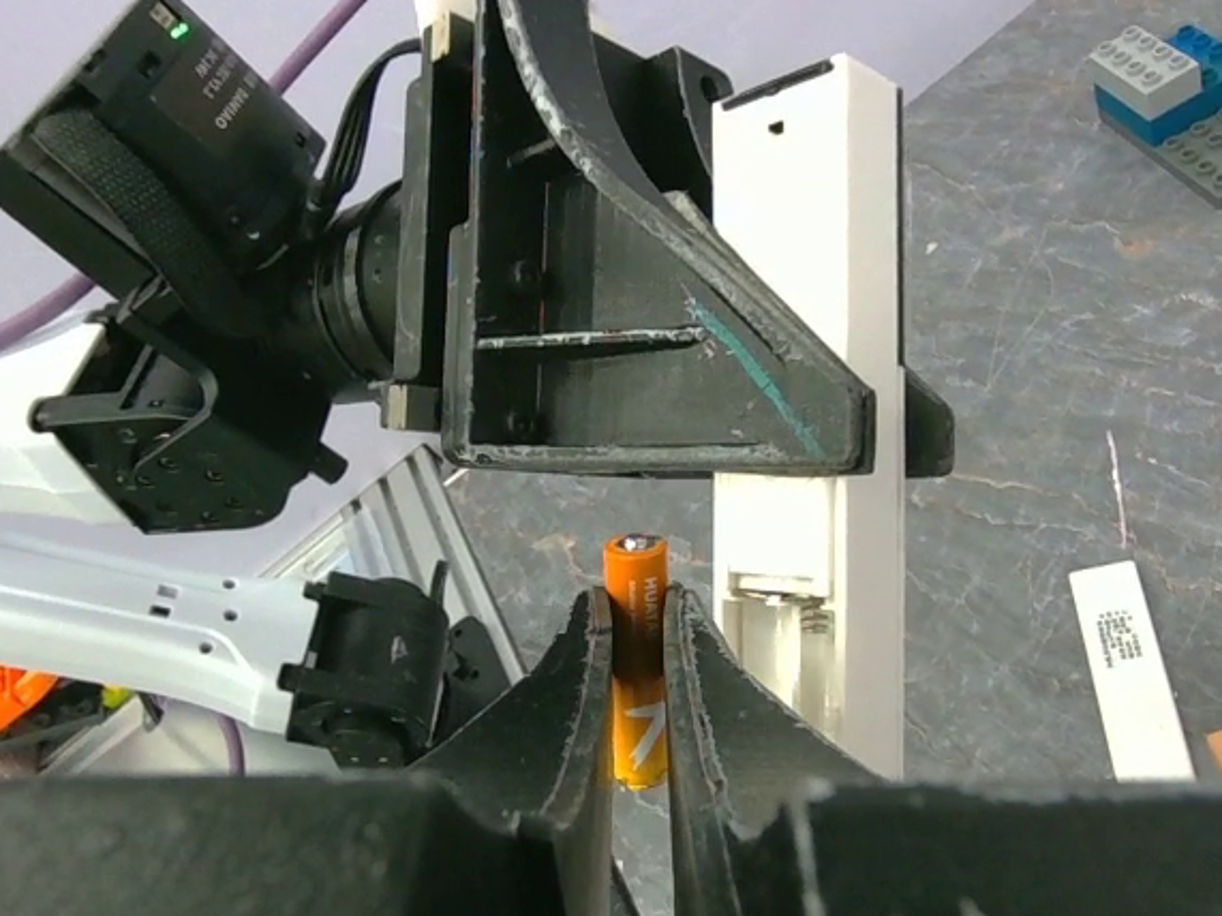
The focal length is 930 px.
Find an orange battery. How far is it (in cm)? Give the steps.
Pixel: (632, 553)
Endpoints: (635, 533), (635, 788)
Span in pixels = 788 - 533 = 255 px
Actual span ≈ 4.0 cm
Depth = focal length × actual span / span in pixels = 930 × 4.0 / 255 = 14.6 cm
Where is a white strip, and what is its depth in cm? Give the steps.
Pixel: (1150, 752)
Endpoints: (1094, 686), (1162, 667)
Span in pixels = √((1162 - 1094)² + (686 - 667)²) = 71 px
Actual span ≈ 2.9 cm
Depth = focal length × actual span / span in pixels = 930 × 2.9 / 71 = 38.0 cm
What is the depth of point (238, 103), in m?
0.23
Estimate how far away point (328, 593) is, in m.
0.45
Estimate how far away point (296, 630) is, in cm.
43.9
